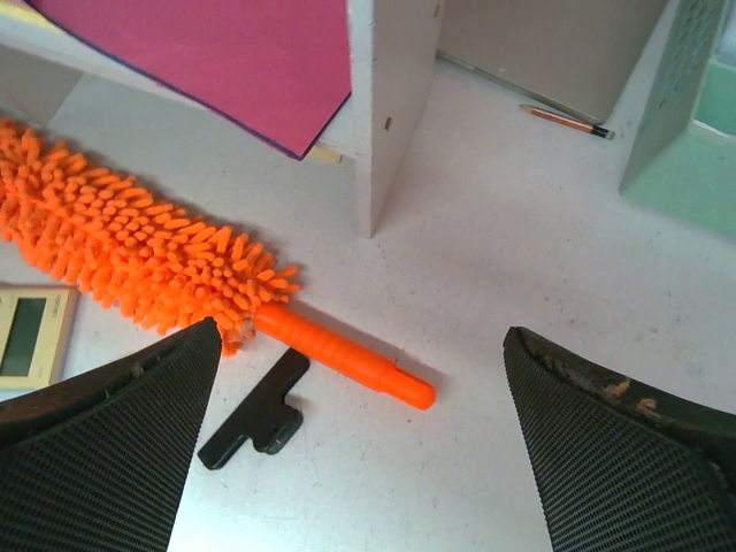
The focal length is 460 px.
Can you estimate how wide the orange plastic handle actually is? 23 mm.
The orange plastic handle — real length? 139 mm.
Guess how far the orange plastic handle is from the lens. 325 mm.
